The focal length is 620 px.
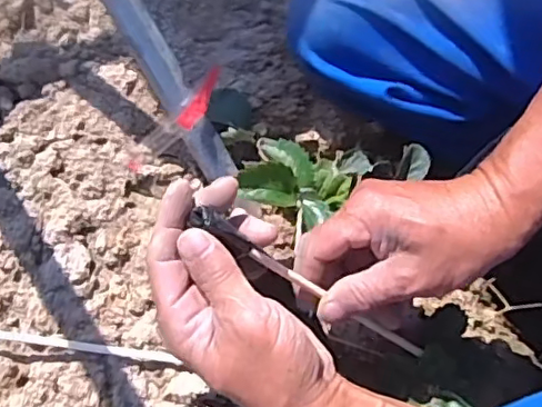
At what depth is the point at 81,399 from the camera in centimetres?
42.8

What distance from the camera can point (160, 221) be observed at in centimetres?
32.9

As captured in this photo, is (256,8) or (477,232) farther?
(256,8)

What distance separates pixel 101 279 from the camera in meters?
0.460

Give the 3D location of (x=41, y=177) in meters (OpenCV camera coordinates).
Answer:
(-0.181, -0.021, 0.470)

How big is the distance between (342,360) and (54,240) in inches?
9.07

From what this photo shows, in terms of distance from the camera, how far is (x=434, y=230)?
1.179 feet

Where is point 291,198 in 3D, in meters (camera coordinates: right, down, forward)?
(0.013, -0.004, 0.452)

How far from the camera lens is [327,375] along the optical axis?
34.1cm

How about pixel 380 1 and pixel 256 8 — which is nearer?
pixel 380 1

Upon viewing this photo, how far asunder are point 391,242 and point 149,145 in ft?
0.752

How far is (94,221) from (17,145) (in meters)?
0.092

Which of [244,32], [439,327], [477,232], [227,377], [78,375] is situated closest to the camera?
[227,377]

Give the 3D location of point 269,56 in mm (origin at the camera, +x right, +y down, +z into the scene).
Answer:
(-3, -132, 564)

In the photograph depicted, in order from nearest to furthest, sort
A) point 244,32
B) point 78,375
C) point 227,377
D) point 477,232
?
point 227,377, point 477,232, point 78,375, point 244,32

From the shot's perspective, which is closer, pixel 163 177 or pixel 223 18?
pixel 163 177

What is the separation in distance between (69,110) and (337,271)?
26.4 cm

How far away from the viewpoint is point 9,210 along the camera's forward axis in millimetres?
456

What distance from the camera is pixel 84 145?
49.1 centimetres

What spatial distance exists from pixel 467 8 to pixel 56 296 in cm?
35.8

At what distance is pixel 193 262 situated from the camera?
12.96 inches

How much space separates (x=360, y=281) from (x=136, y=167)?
20.9 centimetres

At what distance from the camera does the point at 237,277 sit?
0.326 metres
